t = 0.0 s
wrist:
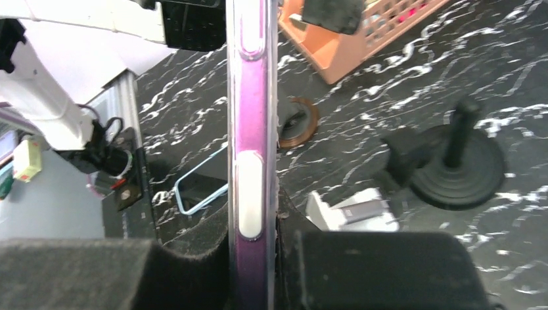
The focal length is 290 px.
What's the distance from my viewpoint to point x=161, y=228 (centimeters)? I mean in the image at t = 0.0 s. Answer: 51.8 centimeters.
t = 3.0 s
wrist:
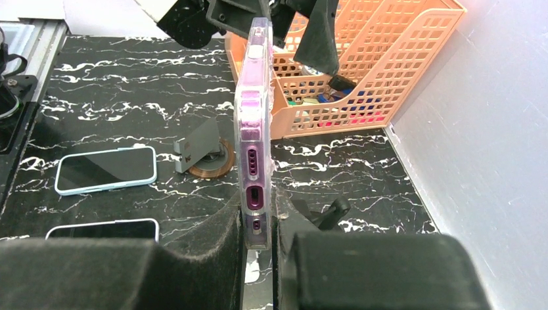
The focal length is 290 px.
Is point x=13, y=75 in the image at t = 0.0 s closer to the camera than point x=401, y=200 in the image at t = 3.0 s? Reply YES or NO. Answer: YES.
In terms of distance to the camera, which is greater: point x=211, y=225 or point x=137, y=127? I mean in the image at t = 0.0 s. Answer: Point x=137, y=127.
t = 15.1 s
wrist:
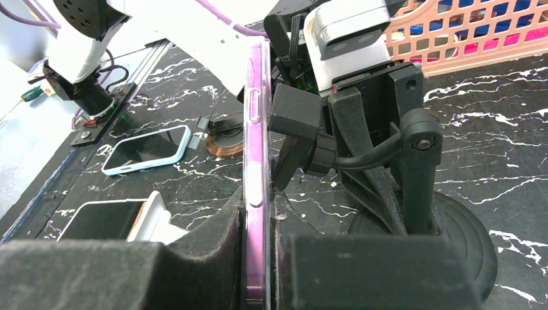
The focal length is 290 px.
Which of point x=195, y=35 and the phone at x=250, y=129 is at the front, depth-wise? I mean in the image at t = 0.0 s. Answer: The phone at x=250, y=129.
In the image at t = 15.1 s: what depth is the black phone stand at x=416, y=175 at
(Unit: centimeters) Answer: 16.7 centimeters.
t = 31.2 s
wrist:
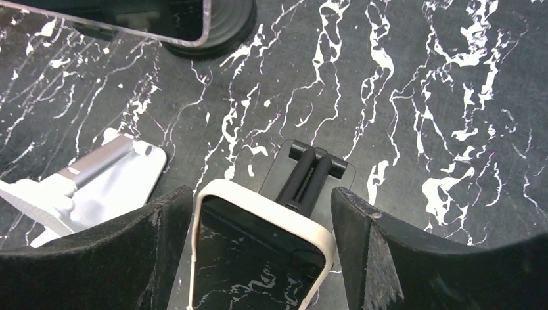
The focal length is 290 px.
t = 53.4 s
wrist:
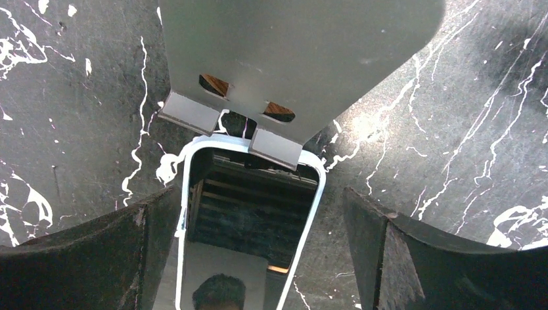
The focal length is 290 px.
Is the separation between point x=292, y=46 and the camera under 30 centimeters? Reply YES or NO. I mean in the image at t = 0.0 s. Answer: NO.
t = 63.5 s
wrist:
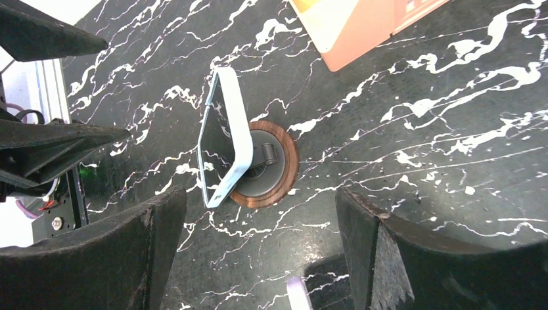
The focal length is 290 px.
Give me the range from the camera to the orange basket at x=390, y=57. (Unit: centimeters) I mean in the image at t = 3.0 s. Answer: 48.7 centimeters.
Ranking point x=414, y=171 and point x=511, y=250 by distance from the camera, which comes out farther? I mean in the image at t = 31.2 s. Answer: Point x=414, y=171.
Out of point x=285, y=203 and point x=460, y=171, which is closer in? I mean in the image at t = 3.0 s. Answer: Point x=285, y=203.
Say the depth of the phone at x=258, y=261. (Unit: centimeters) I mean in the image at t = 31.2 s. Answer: 14.5 centimeters.
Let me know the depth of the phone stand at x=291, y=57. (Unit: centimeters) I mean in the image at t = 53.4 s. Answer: 8.6 centimeters.
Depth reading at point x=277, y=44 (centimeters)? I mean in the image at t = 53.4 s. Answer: 8.3 centimeters.
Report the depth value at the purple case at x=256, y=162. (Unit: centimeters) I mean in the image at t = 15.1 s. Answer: 11.9 centimeters.
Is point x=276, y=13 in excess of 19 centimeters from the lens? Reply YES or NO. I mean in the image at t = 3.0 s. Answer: YES.
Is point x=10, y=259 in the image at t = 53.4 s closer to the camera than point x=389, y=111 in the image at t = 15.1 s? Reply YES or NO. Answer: YES.
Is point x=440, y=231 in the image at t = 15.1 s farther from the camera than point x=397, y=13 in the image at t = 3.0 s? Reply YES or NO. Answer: NO.
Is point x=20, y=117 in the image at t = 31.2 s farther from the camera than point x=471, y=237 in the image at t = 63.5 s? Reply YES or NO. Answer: YES.
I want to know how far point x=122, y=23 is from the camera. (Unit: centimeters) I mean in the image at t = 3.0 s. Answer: 72.9 centimeters.
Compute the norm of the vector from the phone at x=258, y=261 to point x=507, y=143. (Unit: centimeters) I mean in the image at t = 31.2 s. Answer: 25.0 centimeters.
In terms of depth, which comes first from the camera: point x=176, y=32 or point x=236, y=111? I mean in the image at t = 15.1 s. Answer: Point x=176, y=32.
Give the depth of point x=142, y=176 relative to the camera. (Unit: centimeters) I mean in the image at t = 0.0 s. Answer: 59.5 centimeters.
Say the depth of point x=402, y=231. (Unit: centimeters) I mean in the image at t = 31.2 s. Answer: 8.5 centimeters.
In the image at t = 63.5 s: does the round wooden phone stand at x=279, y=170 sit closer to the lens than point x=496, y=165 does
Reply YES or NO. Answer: NO.
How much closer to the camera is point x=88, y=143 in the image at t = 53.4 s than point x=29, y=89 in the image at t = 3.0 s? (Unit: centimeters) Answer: 40.9 centimeters.
